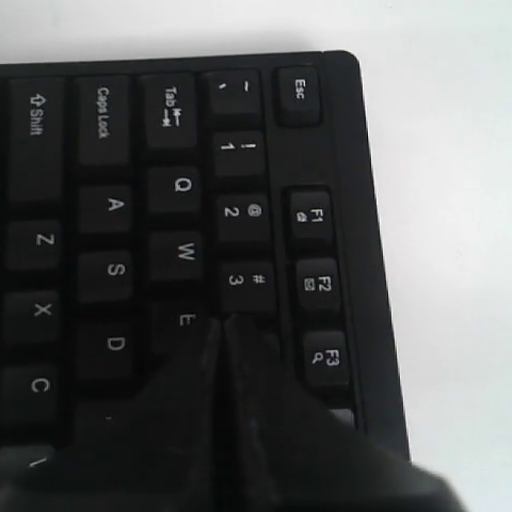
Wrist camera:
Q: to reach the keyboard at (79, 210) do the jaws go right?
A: no
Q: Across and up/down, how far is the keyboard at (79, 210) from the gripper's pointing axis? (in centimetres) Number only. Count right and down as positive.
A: [-4, -3]
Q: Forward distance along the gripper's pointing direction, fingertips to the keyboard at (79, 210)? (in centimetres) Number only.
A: 4
